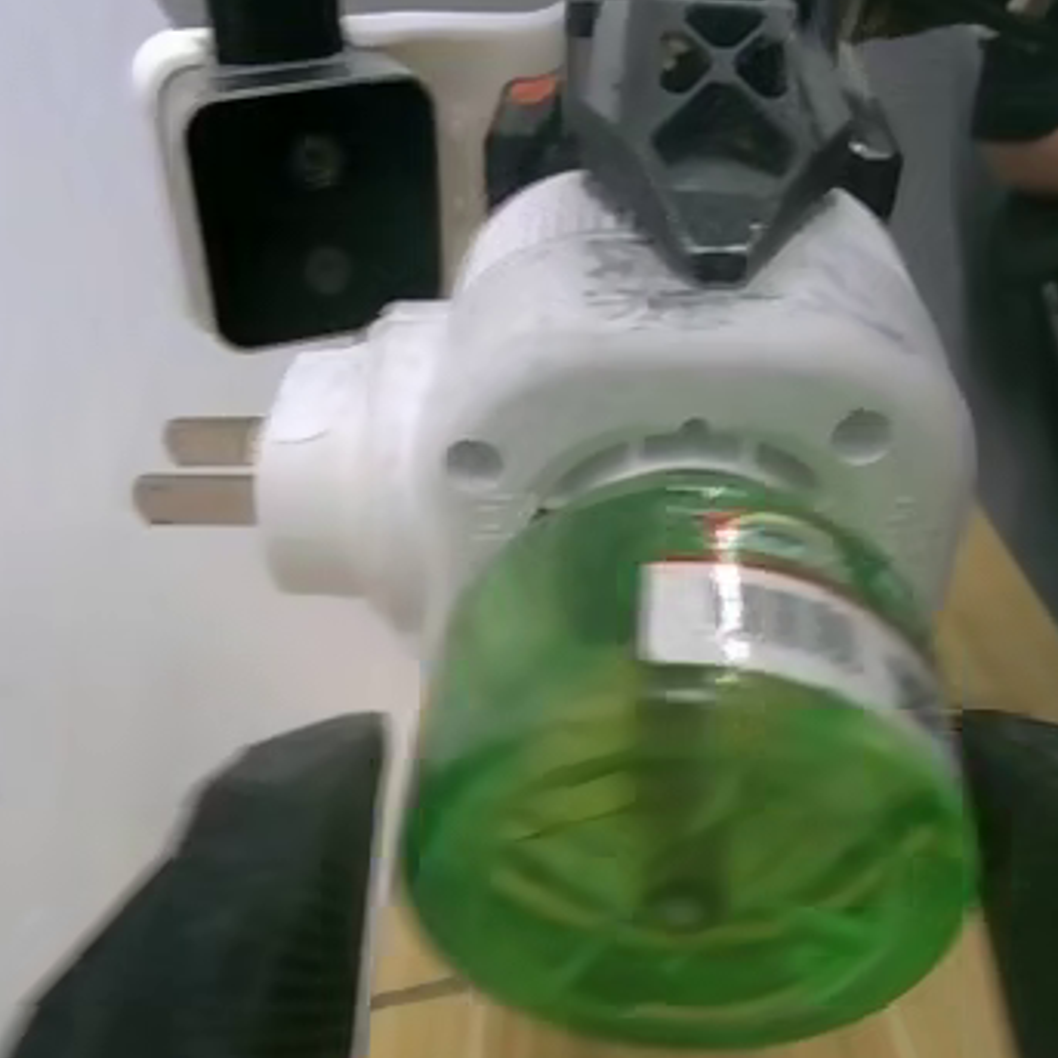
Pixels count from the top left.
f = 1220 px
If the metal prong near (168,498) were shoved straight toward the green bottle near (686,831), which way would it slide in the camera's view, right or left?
right
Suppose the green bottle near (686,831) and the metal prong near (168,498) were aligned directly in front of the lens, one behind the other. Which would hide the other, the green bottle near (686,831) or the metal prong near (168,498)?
the green bottle
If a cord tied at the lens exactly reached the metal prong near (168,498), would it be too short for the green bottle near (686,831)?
no
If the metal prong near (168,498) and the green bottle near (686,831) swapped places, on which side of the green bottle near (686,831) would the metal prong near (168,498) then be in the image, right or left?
right
